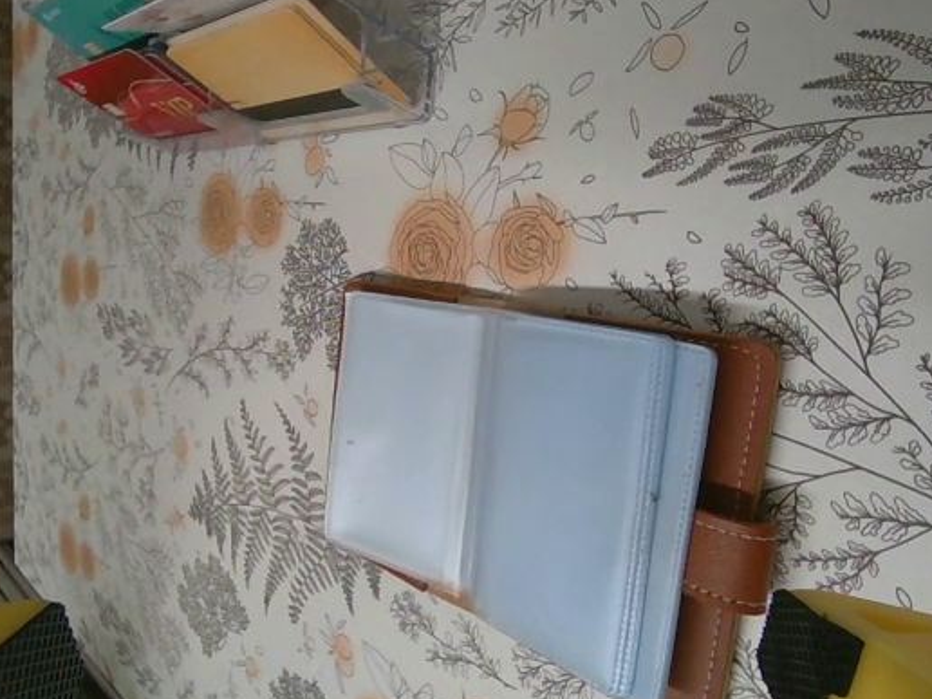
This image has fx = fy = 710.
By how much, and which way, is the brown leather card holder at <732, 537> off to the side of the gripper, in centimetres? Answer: 7.3 centimetres to the right.
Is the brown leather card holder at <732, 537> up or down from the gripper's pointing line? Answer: Down.
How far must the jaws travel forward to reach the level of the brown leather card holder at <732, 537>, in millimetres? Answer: Around 59 millimetres.
